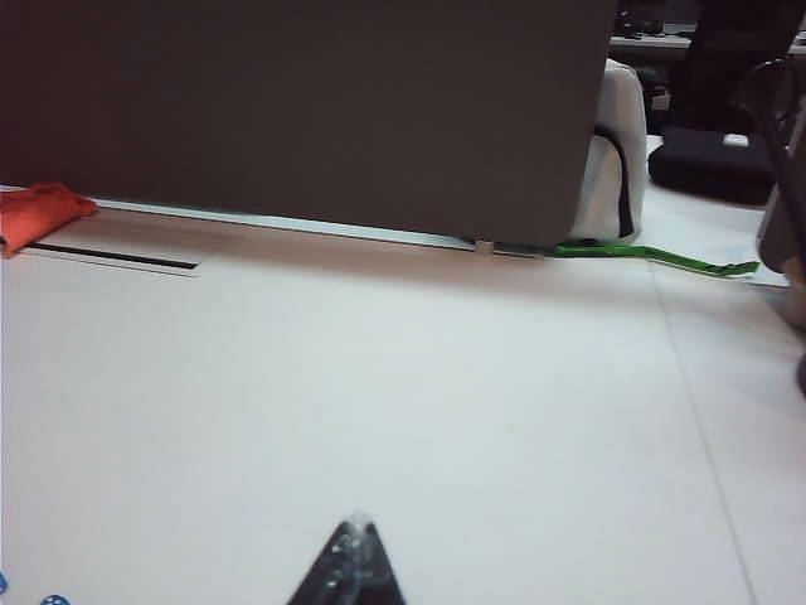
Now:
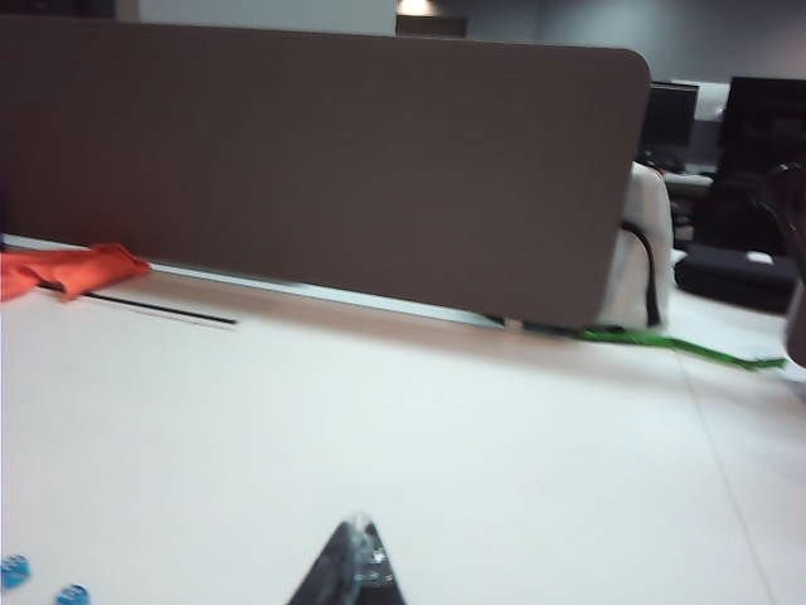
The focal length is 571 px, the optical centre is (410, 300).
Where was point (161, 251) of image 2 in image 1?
[105, 187]
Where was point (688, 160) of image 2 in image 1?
[666, 20]
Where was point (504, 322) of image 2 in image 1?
[475, 242]
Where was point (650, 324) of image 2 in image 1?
[623, 234]
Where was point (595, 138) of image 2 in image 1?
[565, 40]
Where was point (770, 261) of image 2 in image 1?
[746, 143]
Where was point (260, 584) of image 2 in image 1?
[241, 570]
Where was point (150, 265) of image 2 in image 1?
[95, 202]
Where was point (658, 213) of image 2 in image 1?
[631, 114]
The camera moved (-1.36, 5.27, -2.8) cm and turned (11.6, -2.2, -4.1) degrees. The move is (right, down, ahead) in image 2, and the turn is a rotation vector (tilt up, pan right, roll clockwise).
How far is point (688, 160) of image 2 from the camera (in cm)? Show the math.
Same point in image 1: (666, 20)
Lens distortion: small
Without the rotation = (666, 20) rotated by (-11.6, 2.2, 4.1) degrees = (688, 167)
Disparity in y = 167 - 160 = 7 px, too small to triangulate
Depth by eye: about 381.5 cm
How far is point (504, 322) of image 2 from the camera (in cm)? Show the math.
Same point in image 1: (475, 242)
Lens distortion: small
Without the rotation = (475, 242) rotated by (-11.6, 2.2, 4.1) degrees = (497, 364)
Disparity in y = 364 - 322 = 42 px
Pixels from centre = 364 - 300 = 64 px
Depth = (focal length * move down - pixels from centre * move ahead) / disparity = (571 * 5.27 - 64 * (-2.8)) / 42 = (3009.17 - (-179.2)) / 42 = 3188.37 / 42 = 75.9 cm
